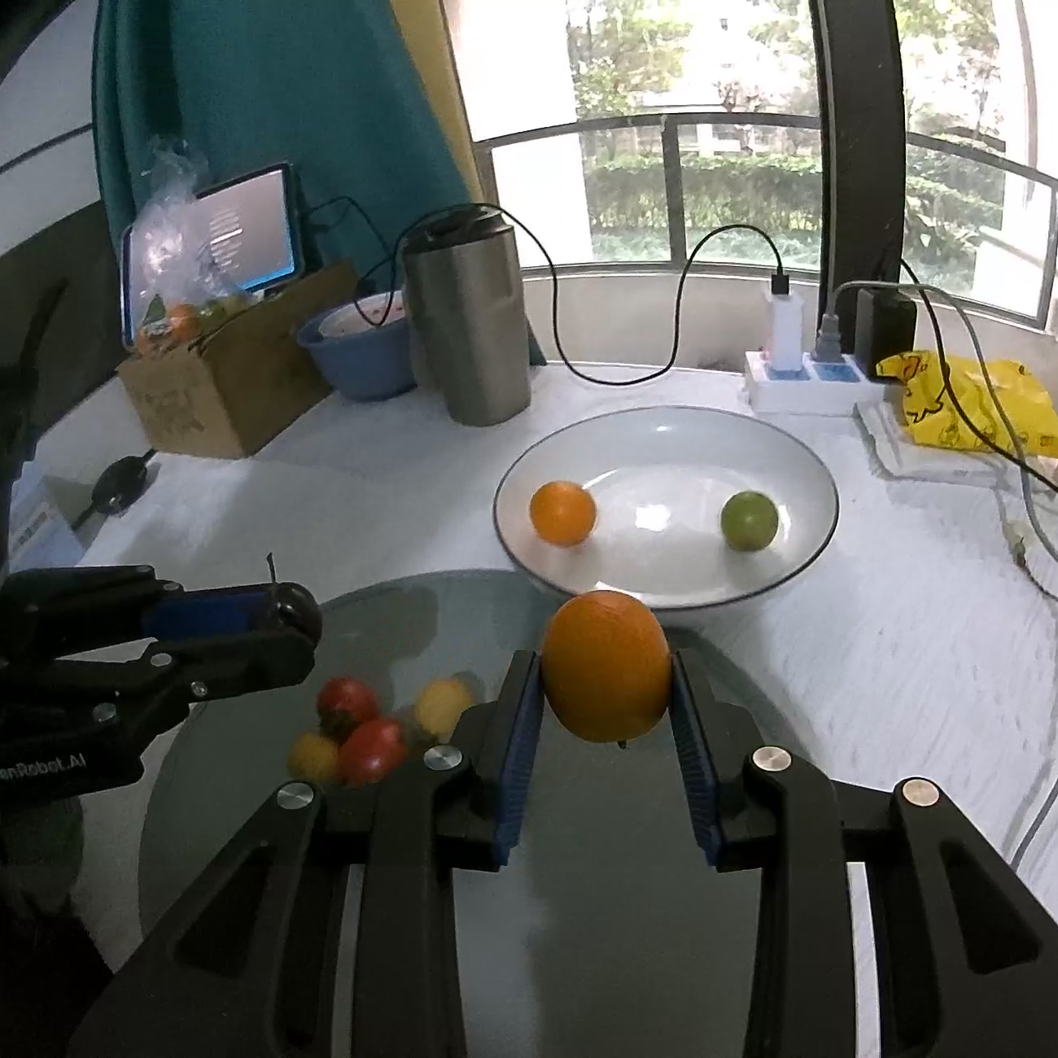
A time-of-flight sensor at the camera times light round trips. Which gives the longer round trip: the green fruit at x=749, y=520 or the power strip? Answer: The power strip.
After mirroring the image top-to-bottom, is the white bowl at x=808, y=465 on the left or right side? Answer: Right.
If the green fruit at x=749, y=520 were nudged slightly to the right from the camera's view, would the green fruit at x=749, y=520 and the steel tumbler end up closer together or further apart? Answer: Further apart.
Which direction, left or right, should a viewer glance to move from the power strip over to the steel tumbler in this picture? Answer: Left.
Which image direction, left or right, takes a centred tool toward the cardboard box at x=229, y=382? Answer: Left.
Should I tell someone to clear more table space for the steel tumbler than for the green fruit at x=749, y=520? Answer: Yes.
